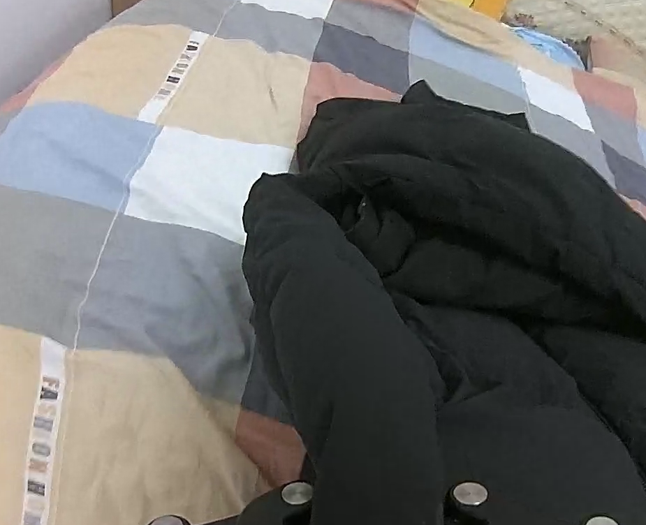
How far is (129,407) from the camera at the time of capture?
339mm

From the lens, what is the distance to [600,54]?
0.97 metres

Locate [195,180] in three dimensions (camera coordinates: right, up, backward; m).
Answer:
(-0.152, 0.097, -0.487)

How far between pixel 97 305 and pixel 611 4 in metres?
1.46

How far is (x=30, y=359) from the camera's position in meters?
0.34

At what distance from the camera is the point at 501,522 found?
2.45 inches

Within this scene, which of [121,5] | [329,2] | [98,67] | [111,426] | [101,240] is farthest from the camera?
[121,5]

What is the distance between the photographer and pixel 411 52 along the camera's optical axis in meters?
0.78

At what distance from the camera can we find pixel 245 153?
1.734 feet

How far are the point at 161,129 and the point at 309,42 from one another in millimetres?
336

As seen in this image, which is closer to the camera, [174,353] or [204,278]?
[174,353]

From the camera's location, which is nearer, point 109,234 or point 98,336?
point 98,336

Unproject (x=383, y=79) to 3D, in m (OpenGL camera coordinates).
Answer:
(0.097, 0.321, -0.700)

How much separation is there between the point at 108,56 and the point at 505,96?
2.464 ft

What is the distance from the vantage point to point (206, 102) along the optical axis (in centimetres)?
57.4

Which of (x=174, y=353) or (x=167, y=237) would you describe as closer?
(x=174, y=353)

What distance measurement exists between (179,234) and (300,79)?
352 mm

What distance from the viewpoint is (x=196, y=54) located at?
62.9 cm

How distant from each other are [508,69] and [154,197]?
80.0 centimetres

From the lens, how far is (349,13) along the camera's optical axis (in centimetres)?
79.9

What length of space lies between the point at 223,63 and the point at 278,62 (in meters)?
0.09

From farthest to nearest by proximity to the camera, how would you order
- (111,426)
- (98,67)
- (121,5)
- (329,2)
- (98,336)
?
1. (121,5)
2. (329,2)
3. (98,67)
4. (98,336)
5. (111,426)

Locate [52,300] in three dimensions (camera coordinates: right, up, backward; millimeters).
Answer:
(-275, -32, -371)
